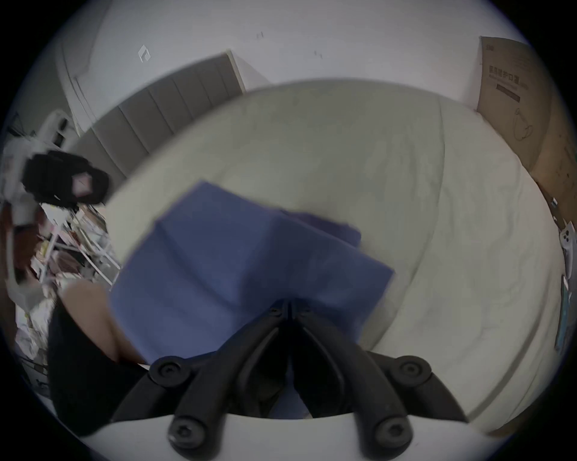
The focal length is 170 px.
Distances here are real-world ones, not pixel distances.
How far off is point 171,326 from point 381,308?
0.592 feet

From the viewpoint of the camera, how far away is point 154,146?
602 mm

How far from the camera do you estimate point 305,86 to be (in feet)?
1.638

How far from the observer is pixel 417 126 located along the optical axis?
0.218 m

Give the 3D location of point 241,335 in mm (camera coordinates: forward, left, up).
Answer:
(68, 22, -49)

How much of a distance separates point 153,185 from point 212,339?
0.355 metres

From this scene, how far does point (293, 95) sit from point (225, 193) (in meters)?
0.454

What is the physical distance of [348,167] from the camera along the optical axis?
0.182m

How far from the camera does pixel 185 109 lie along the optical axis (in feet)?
2.173

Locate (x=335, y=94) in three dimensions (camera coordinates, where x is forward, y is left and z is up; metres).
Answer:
(0.374, -0.134, 0.389)

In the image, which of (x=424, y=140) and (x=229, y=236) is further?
(x=424, y=140)

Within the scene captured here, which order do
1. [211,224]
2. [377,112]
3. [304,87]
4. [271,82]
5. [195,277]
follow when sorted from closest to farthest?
[195,277]
[211,224]
[377,112]
[304,87]
[271,82]

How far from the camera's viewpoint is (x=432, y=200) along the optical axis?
134 millimetres

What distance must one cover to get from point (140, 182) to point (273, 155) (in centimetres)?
40.8

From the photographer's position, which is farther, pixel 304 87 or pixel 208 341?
pixel 304 87

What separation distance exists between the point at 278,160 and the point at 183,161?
0.792 feet

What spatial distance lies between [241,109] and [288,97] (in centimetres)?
15.5

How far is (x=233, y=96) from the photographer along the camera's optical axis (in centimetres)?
70.1

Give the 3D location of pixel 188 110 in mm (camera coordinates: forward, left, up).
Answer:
(678, 548, 659)

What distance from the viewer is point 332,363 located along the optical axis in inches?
2.02

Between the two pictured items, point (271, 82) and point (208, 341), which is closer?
point (208, 341)

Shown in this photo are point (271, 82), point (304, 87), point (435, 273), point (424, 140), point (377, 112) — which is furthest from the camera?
point (271, 82)

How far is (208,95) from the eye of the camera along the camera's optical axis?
28.99 inches
